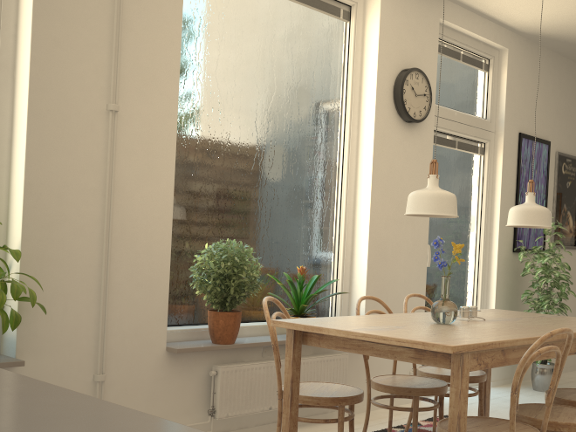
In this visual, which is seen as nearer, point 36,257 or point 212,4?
point 36,257

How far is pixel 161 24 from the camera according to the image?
3878 mm

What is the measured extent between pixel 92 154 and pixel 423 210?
1542mm

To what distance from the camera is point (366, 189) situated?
5053mm

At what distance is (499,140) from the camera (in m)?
6.23

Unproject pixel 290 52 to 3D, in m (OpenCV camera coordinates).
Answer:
(0.02, -0.99, 4.74)

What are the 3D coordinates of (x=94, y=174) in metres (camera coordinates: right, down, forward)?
(-0.88, -0.19, 3.62)

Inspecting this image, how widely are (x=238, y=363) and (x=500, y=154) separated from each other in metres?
3.14

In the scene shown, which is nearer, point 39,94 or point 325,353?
point 39,94

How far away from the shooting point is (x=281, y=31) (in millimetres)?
4689

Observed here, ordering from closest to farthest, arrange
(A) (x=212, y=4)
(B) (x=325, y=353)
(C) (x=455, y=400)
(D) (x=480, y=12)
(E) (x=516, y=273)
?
1. (C) (x=455, y=400)
2. (A) (x=212, y=4)
3. (B) (x=325, y=353)
4. (D) (x=480, y=12)
5. (E) (x=516, y=273)

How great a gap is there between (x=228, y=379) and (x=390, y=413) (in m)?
0.87

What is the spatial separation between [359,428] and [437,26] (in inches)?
113

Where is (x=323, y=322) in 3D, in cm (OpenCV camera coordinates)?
(15, 44, 318)

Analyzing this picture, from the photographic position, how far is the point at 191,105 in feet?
13.9

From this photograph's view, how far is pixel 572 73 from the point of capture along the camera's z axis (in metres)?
7.07

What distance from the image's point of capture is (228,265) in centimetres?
399

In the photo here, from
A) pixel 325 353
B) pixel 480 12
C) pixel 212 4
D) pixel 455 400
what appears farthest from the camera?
pixel 480 12

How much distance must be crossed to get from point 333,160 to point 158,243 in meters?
1.57

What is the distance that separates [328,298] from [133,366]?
161 centimetres

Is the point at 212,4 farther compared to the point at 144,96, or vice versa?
the point at 212,4

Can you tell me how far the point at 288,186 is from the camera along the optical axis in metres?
4.74

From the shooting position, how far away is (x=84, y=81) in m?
3.59
